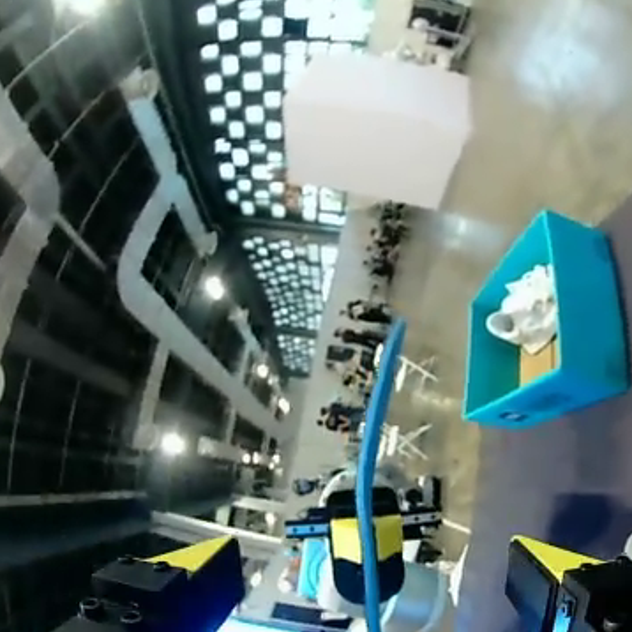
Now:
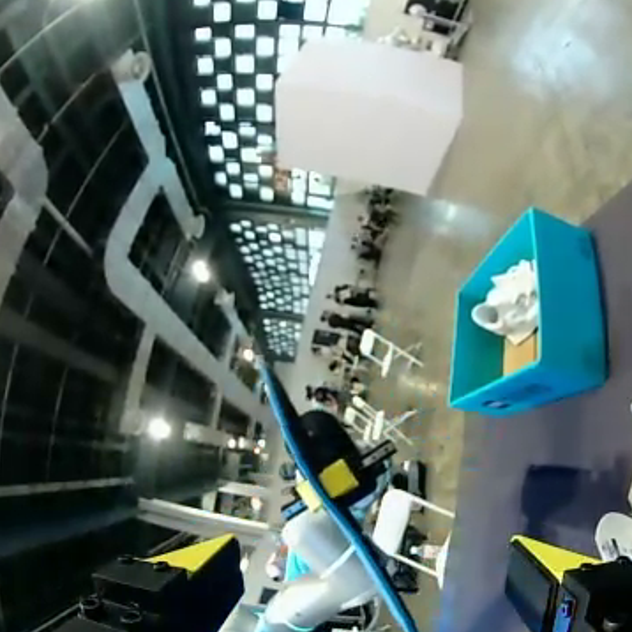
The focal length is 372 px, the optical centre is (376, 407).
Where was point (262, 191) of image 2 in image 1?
[273, 208]
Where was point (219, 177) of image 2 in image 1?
[231, 194]
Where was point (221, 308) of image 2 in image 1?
[235, 324]
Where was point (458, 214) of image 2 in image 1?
[469, 228]
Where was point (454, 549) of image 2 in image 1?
[470, 566]
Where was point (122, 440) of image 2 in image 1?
[135, 454]
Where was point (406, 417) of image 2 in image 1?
[421, 432]
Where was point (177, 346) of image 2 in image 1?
[191, 362]
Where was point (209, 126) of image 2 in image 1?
[219, 143]
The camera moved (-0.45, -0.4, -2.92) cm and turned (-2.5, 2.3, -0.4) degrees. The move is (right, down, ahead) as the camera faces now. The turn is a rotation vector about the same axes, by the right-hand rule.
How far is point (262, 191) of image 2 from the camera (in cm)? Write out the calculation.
Same point in image 1: (273, 208)
Lens distortion: too large to triangulate
Estimated depth ≈ 649.3 cm
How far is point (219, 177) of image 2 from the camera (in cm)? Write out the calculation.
Same point in image 1: (231, 194)
Lens distortion: too large to triangulate
Estimated depth ≈ 603.8 cm
